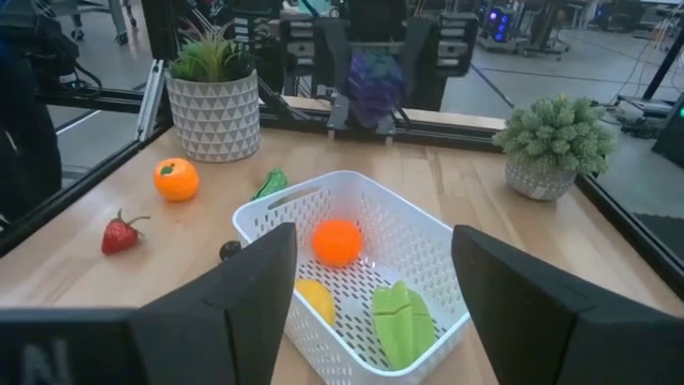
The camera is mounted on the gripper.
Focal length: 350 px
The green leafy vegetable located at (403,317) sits 11.0 inches from the camera.
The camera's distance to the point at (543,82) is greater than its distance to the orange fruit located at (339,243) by 148.3 inches.
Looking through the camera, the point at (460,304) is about 12.0 inches away.
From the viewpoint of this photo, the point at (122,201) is 17.5 inches away.
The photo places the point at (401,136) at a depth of 25.8 inches.
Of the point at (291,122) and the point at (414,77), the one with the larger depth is the point at (291,122).
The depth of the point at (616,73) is 166.0 inches.
